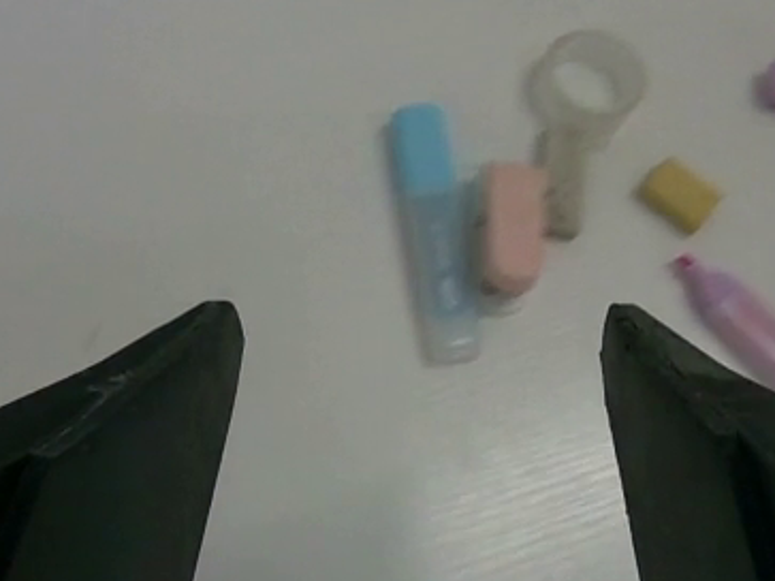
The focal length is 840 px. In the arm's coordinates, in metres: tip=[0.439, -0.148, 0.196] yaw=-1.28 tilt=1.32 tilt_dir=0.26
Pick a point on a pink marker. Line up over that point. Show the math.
Pink marker: at (731, 310)
Going straight down, the gripper lands at: (382, 479)
Error right in the image ≈ 0.152 m
Error up in the image ≈ 0.073 m
Image right, in the arm's axes = (cos(yaw), sin(yaw)) = (cos(-1.28), sin(-1.28)) = (0.287, -0.958)
Image up, in the arm's axes = (-sin(yaw), cos(yaw)) = (0.958, 0.287)
Move = error right × image right + error up × image up = 0.152 × (0.287, -0.958) + 0.073 × (0.958, 0.287) = (0.114, -0.125) m
New position = tip + move = (0.439, -0.148) + (0.114, -0.125) = (0.553, -0.273) m
Distance to move = √(0.114² + (-0.125)²) = 0.169 m
Lined up before the move (within 0.02 m)? 0.169 ≥ 0.02, so no
